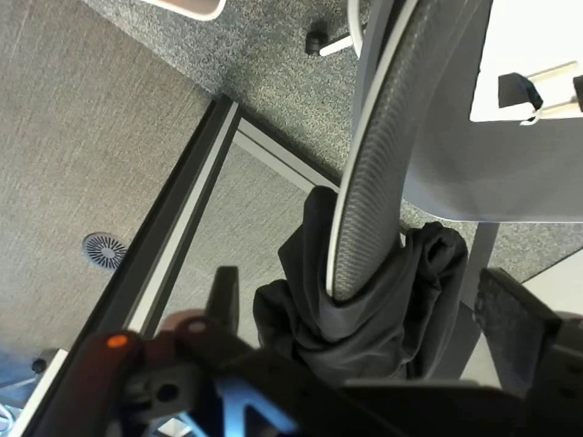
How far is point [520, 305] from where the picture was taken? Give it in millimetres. about 134 millimetres
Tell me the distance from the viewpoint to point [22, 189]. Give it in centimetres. about 178.7 centimetres
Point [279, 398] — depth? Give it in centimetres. about 8.3 centimetres
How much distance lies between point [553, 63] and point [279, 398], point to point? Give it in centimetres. about 62.5 centimetres
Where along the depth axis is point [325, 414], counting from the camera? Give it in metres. about 0.077 metres
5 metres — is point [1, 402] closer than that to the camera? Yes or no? yes
